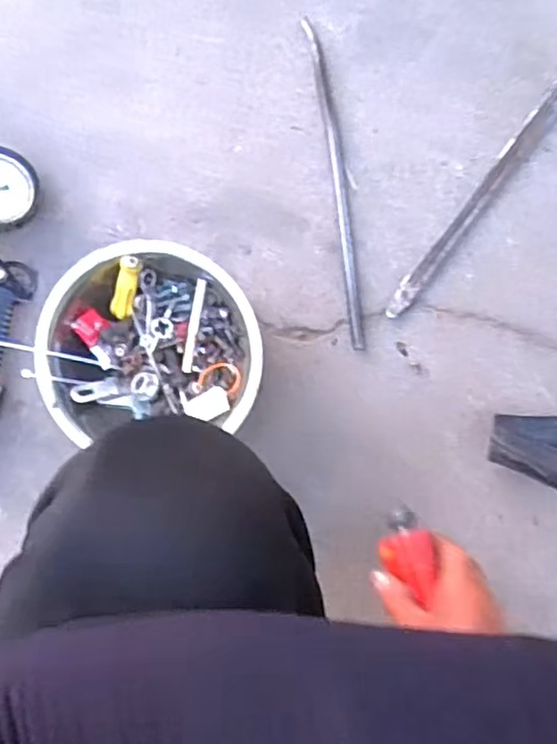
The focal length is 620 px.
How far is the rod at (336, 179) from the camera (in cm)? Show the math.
Edges: (311, 24), (364, 350)
Actual size ≈ 30.9 cm
Size in the image = √((364 - 311)² + (350 - 24)²) = 330 px
Depth = focal length × actual size / size in the image = 620 × 30.9 / 330 = 58.1 cm
